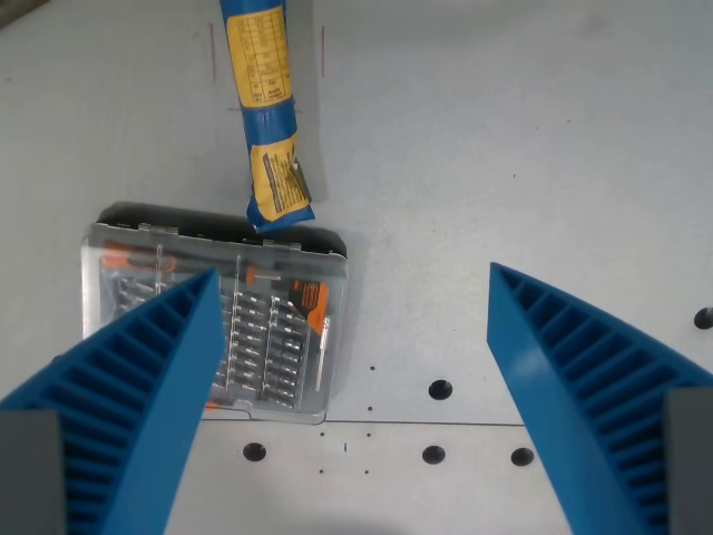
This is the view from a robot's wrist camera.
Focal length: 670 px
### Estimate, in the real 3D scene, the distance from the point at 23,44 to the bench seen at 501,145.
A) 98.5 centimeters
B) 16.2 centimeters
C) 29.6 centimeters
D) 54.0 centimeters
C)

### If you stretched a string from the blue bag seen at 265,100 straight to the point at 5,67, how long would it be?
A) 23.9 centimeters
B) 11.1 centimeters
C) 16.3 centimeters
C)

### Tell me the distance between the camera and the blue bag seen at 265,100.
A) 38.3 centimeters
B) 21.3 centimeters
A)

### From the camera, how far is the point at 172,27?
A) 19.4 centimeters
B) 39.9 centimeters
B)

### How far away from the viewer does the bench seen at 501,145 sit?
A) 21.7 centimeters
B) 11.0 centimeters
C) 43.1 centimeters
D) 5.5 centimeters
C)

